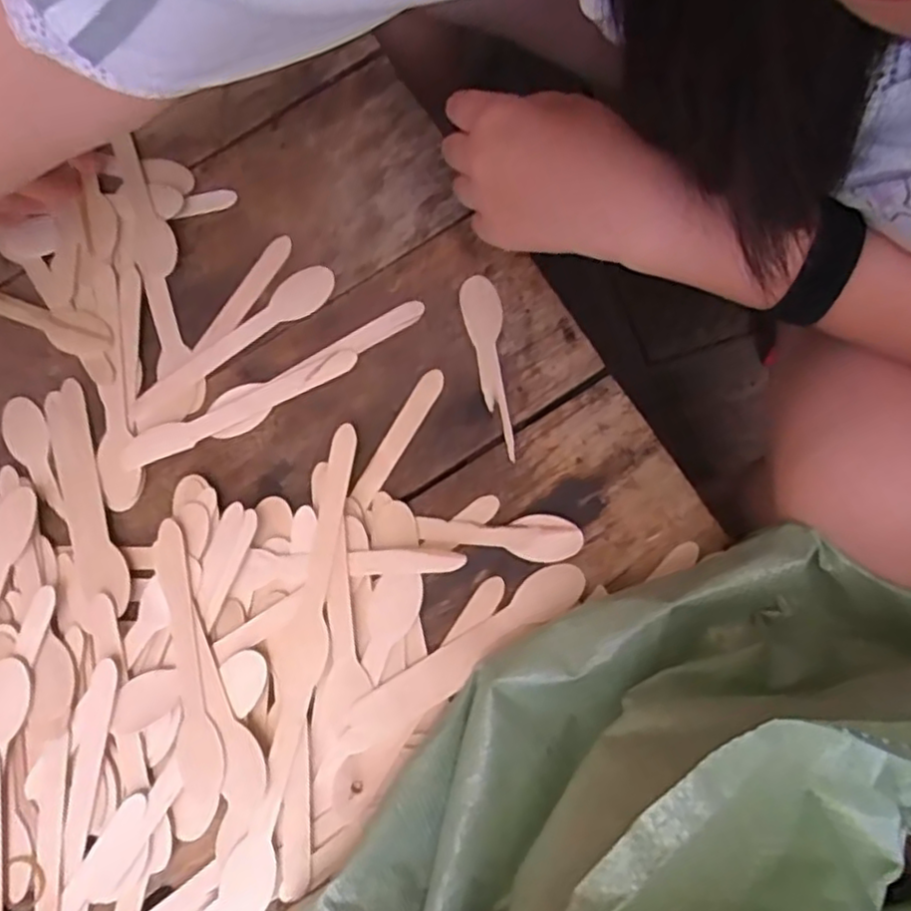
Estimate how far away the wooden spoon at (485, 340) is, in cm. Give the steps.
Edges: (467, 278), (515, 459)
True span across the view ~ 11.9 cm
Span in the image = sqrt((515 - 467)**2 + (459 - 278)**2) = 187 px
Focal length ~ 670 px
Distance = focal length * true span / span in the image = 670 * 11.9 / 187 = 42.6 cm
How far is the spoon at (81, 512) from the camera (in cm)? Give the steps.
Edges: (61, 387), (120, 617)
True span across the view ~ 14.6 cm
Span in the image = sqrt((120 - 61)**2 + (617 - 387)**2) = 237 px
Distance = focal length * true span / span in the image = 670 * 14.6 / 237 = 41.3 cm
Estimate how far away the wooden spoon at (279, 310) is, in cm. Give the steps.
Edges: (132, 415), (332, 272)
True span across the view ~ 15.9 cm
Span in the image = sqrt((332 - 132)**2 + (415 - 272)**2) = 246 px
Distance = focal length * true span / span in the image = 670 * 15.9 / 246 = 43.3 cm
